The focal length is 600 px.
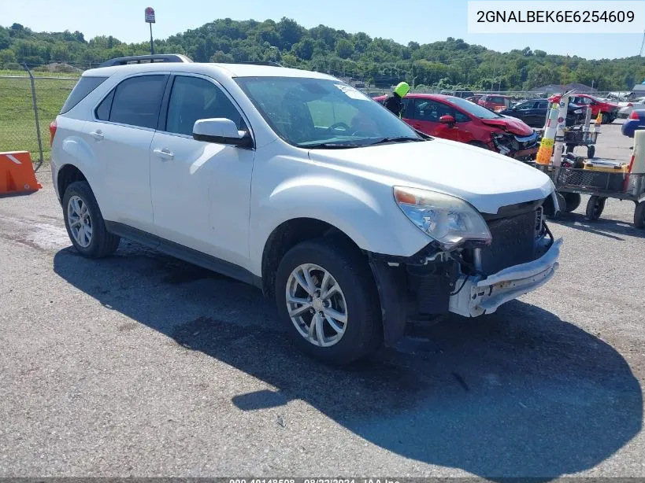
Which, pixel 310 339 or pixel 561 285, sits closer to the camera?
pixel 310 339

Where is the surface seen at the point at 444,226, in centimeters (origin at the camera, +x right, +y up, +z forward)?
(71, 9, 348)

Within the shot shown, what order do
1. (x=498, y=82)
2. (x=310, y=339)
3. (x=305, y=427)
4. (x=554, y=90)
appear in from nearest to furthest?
(x=305, y=427)
(x=310, y=339)
(x=554, y=90)
(x=498, y=82)

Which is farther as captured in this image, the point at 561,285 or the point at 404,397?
the point at 561,285

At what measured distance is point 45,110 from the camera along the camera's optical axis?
29.7 m

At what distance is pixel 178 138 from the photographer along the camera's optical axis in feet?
15.9

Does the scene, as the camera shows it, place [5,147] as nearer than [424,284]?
No

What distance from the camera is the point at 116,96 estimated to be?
18.6 feet

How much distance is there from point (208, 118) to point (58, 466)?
9.09 ft

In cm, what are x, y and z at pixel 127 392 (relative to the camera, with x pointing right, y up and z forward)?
(-118, -92, 360)

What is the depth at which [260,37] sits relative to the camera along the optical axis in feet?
150

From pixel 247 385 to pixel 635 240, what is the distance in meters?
5.93

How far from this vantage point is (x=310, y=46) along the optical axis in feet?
165

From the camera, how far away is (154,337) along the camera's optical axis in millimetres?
4403

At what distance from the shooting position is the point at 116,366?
393 centimetres

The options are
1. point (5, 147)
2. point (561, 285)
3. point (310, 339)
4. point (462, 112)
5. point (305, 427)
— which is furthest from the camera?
point (5, 147)

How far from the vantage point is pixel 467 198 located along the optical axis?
3559mm

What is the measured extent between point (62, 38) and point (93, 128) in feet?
234

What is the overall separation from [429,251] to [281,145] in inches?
53.8

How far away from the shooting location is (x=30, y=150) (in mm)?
15189

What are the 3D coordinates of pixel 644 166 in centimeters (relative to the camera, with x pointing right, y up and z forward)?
(432, 101, 802)

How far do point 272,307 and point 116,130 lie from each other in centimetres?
219

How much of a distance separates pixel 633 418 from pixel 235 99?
3.38 m
